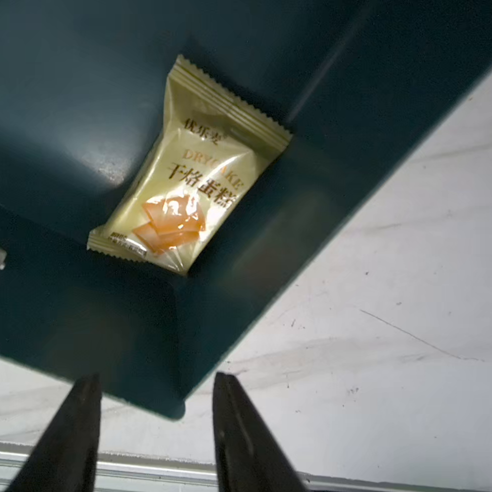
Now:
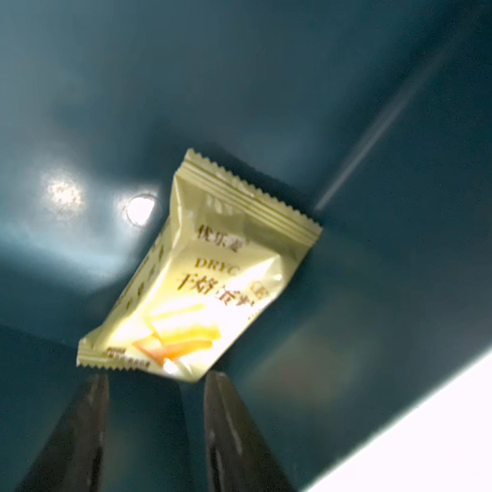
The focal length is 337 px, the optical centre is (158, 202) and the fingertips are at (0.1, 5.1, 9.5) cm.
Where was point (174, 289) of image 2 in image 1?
[165, 178]
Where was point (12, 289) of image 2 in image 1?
[38, 187]
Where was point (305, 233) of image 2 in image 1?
[278, 138]
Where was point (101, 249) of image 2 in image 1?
[110, 154]
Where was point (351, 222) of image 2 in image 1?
[317, 133]
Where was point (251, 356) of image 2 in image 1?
[230, 250]
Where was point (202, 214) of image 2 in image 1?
[189, 110]
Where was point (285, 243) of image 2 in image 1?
[259, 144]
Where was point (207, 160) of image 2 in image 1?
[195, 66]
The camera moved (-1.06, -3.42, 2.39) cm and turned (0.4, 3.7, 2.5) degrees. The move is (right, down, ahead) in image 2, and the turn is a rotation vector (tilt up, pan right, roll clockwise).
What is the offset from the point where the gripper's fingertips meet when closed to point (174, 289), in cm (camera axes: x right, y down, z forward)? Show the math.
Match in image 1: (165, 178)
Lens distortion: small, but non-square pixels can throw off triangulation
Depth ≈ 11.0 cm
Right of the camera = (x − centre x) × depth / focal length = (174 − 158) × 11.0 / 337 = 0.5 cm
Down from the camera = (y − centre y) × depth / focal length = (289 − 202) × 11.0 / 337 = 2.8 cm
Offset = (right, down, depth) − fingertips = (0.5, 2.8, 11.0) − (0.1, 5.1, 9.5) = (0.4, -2.3, 1.5) cm
Is that point where the fingertips would close? no
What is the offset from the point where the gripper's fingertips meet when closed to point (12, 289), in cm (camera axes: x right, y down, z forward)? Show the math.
Match in image 1: (38, 187)
Lens distortion: small
With the camera's turn undone = (38, 187) rotated by (-0.4, -3.7, -2.5) degrees = (12, 195)
Parallax in y = 195 − 289 = -94 px
Pixels from centre = 195 − 202 = -7 px
Depth = (focal length × move down − pixels from centre × move ahead) / parallax = (337 × (-3.42) − (-7) × 2.39) / (-94) = (-1152.54 − (-16.73)) / (-94) = -1135.81 / (-94) = 12.1 cm
Right of the camera ≈ -5.2 cm
Down from the camera ≈ 2.9 cm
Offset = (right, down, depth) − fingertips = (-5.2, 2.9, 12.1) − (0.1, 5.1, 9.5) = (-5.3, -2.2, 2.6) cm
Is that point where the fingertips would close? no
